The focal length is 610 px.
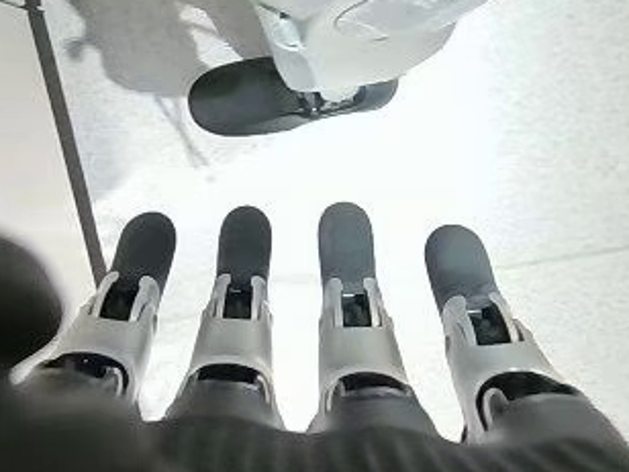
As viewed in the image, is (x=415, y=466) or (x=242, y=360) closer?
(x=415, y=466)

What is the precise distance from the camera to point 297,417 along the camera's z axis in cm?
58.9

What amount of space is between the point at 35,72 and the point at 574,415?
1.643 feet

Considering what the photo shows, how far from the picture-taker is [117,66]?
0.514 m

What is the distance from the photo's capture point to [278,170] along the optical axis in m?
0.553

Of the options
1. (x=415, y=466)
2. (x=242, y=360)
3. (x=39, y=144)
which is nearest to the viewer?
(x=415, y=466)

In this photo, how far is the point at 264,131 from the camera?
1.799 feet

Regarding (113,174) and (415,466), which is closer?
(415,466)

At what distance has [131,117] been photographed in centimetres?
52.2

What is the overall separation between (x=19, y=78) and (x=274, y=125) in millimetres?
217

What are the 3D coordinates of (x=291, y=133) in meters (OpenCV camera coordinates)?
(-0.023, -0.094, 0.553)

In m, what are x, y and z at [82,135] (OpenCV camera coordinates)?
(-0.207, -0.090, 0.517)

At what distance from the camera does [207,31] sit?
52.4 cm

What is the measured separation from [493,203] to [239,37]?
277 mm

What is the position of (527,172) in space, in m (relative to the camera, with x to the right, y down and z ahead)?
(0.193, -0.059, 0.585)

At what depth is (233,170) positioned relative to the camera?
0.546 meters

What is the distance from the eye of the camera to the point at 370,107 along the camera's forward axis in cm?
54.5

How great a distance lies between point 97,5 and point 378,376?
1.657ft

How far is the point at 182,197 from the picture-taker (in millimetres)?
541

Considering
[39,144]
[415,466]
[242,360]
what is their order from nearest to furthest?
[415,466] → [242,360] → [39,144]

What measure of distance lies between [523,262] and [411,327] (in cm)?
12.0

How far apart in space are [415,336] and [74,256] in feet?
1.058
